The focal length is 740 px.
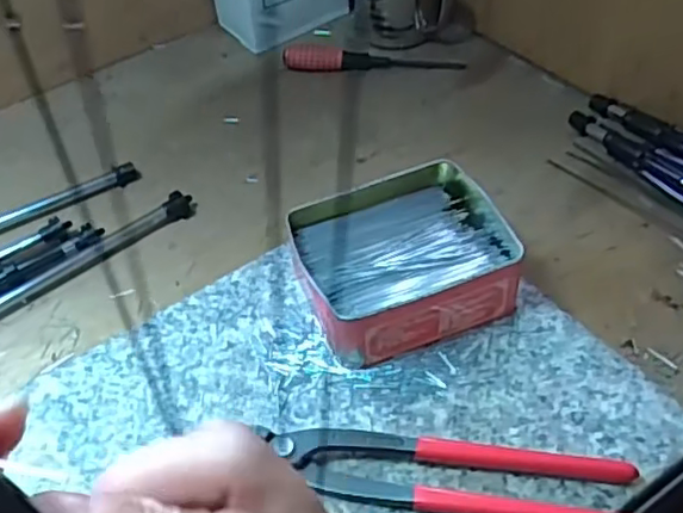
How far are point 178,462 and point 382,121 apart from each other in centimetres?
50.2

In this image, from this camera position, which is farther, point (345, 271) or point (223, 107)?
point (223, 107)

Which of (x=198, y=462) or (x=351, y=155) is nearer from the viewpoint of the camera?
(x=198, y=462)

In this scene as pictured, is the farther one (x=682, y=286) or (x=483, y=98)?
(x=483, y=98)

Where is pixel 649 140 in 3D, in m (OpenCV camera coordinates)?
(0.235, -0.089, 0.578)

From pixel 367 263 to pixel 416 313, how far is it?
0.176 ft

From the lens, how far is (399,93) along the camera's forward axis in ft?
2.181

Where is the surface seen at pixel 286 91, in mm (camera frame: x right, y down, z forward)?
(-51, -153, 679)

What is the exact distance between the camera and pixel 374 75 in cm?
68.4

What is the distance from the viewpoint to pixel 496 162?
591mm

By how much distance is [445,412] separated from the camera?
0.412 meters

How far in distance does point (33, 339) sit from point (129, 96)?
0.289 metres

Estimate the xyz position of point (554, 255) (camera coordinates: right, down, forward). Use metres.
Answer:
(0.149, 0.000, 0.526)

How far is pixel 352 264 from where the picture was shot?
45.7 cm

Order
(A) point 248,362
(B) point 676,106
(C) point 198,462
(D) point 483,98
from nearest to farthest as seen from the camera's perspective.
1. (C) point 198,462
2. (A) point 248,362
3. (B) point 676,106
4. (D) point 483,98

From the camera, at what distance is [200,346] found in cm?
45.3

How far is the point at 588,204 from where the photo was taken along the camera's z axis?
55.7 cm

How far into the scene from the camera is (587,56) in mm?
622

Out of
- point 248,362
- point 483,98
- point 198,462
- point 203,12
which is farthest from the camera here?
point 203,12

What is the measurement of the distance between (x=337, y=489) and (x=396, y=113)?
0.362 meters

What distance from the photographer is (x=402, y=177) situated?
479mm

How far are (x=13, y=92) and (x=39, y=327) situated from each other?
265 millimetres

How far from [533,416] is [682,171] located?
0.243m
